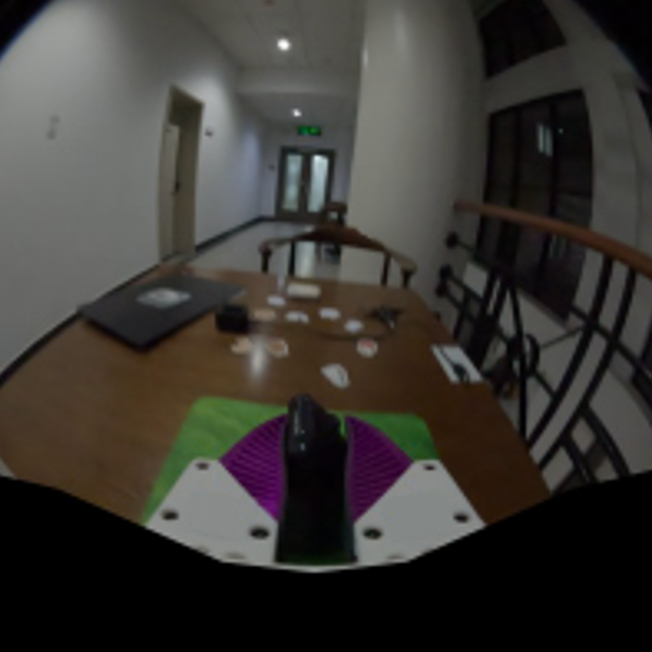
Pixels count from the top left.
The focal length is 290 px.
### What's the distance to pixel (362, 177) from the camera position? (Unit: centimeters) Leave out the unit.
157.8

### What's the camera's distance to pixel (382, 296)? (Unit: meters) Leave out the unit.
0.689

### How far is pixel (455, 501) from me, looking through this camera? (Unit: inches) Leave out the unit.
2.9

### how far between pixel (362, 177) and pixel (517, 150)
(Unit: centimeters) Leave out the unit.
441.9

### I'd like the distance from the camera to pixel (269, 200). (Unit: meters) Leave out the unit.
6.485

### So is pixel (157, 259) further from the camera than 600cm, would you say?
No

